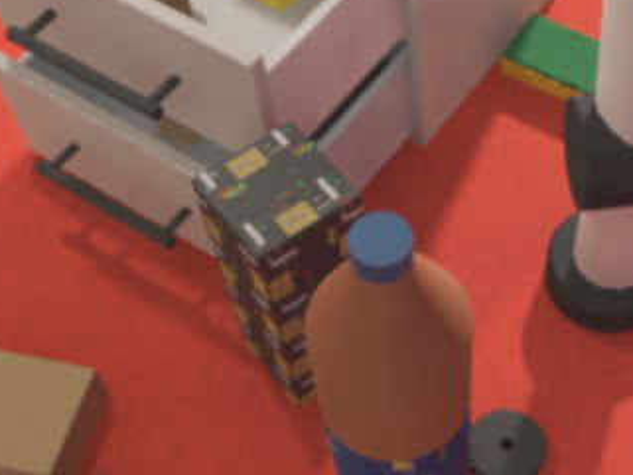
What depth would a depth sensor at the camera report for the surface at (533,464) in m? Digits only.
0.746
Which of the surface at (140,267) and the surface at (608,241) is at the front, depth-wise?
surface at (608,241)
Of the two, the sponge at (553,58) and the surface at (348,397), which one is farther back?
sponge at (553,58)
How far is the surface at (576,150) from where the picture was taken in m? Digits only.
0.698
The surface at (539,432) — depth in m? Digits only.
0.759
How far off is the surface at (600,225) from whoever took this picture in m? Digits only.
0.741
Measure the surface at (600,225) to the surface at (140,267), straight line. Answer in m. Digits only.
0.364
